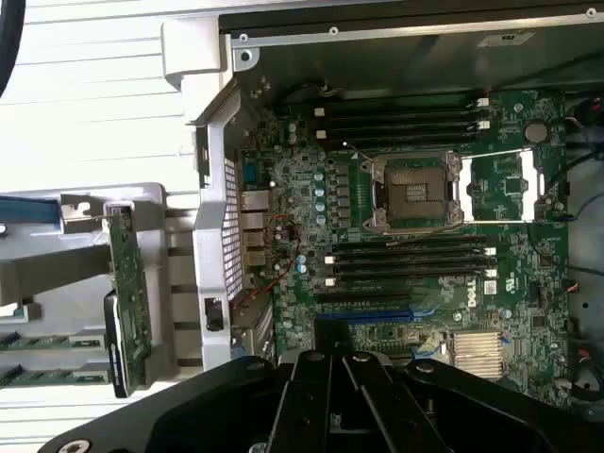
The estimated distance from pixel <94, 166> to the slats near <95, 94> is 0.074 m.
The depth of the slats near <95, 94> is 0.383 m.
The camera sees pixel <25, 433> at a depth of 0.405 m.
From the look of it, pixel <94, 166> is 0.387 m from the camera.
Pixel <325, 127> and pixel <467, 156> are 0.136 m apart.
The range from the camera to pixel <88, 159> is 0.387 m.
Pixel <325, 127> sits 0.343 m from the camera.
From the viewpoint of this photo, pixel <243, 222> is 0.333 m away.
